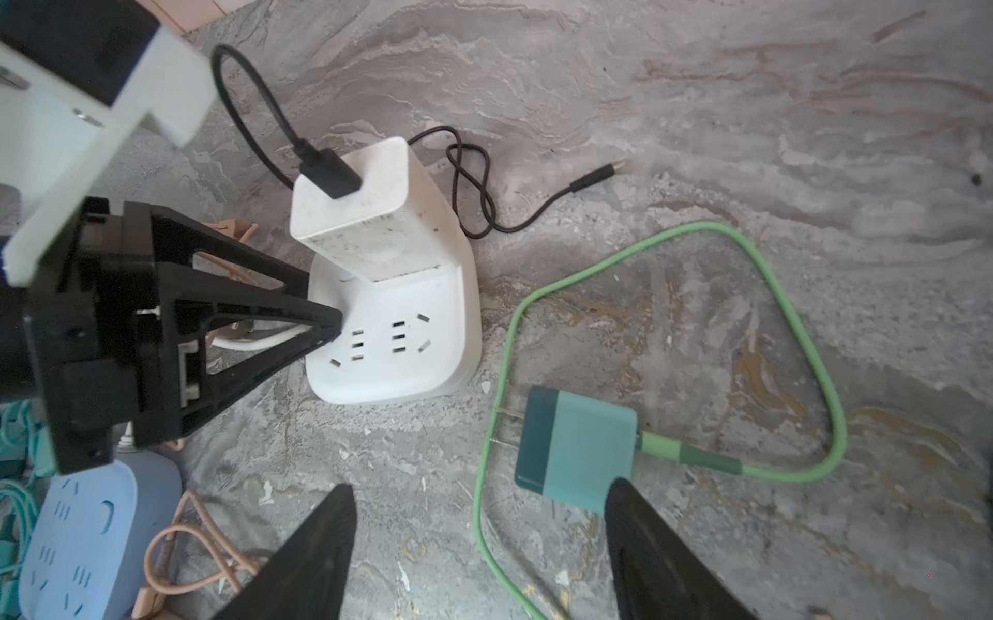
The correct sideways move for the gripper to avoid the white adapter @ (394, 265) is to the right.
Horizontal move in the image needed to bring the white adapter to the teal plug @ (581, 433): right.
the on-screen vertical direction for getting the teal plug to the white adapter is up
